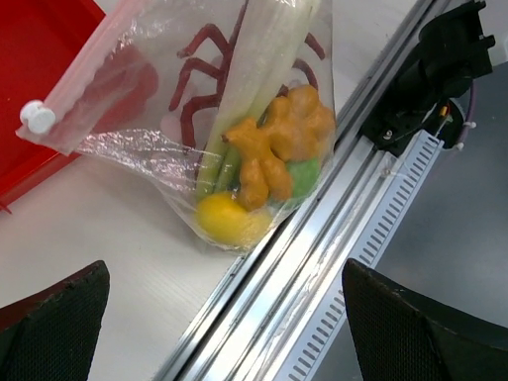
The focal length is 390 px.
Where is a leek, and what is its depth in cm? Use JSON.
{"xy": [260, 49], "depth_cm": 28.7}
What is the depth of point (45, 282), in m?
0.423
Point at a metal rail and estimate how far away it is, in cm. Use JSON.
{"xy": [305, 258], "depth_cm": 49.2}
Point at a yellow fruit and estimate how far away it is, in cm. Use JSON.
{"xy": [224, 219], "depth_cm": 35.4}
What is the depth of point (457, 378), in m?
0.074
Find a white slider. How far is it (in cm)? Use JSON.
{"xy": [36, 115], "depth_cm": 20.7}
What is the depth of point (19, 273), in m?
0.419
